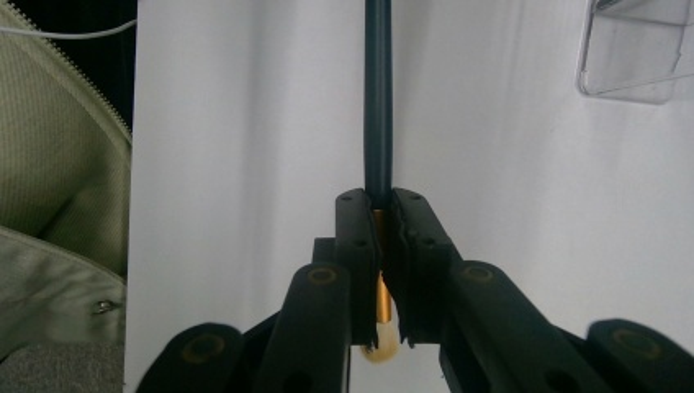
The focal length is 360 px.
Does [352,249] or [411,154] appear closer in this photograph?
[352,249]

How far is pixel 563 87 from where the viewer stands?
0.198m

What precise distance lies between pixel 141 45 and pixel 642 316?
0.328 m

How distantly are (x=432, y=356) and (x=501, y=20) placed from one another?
0.634 feet

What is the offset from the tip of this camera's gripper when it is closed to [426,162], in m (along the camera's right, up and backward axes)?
(0.035, 0.025, -0.083)

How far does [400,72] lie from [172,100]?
11.7 cm

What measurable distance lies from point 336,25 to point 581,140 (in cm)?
15.3

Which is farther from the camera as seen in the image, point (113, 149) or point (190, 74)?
point (113, 149)

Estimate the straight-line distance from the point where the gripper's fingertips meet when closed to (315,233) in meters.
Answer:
0.087

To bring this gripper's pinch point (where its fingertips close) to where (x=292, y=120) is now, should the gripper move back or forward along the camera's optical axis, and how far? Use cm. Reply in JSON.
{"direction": "forward", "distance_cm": 7.3}

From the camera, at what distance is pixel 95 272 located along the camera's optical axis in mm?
217

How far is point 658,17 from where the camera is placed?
0.196 meters

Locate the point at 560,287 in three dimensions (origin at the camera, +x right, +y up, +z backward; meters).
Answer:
(0.130, -0.055, -0.214)

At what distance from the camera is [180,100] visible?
0.178 m

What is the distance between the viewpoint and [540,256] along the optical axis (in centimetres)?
21.0

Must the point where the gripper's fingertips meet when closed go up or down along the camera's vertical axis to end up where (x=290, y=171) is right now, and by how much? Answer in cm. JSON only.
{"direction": "up", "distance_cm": 2.0}

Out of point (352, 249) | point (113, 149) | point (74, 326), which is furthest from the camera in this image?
point (74, 326)

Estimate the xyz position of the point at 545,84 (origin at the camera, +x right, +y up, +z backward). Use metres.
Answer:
(0.111, 0.063, -0.197)

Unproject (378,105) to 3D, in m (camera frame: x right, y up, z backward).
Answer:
(0.008, 0.022, -0.085)

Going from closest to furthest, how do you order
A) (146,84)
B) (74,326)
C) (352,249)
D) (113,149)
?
1. (352,249)
2. (146,84)
3. (113,149)
4. (74,326)

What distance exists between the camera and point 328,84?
0.607 feet

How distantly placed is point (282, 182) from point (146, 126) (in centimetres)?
7.3

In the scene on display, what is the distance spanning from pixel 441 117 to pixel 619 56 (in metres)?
0.107

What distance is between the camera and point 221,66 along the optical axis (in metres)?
0.178

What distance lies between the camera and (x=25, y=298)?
204 mm

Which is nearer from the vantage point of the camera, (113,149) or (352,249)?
(352,249)

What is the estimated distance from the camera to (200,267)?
7.49 inches
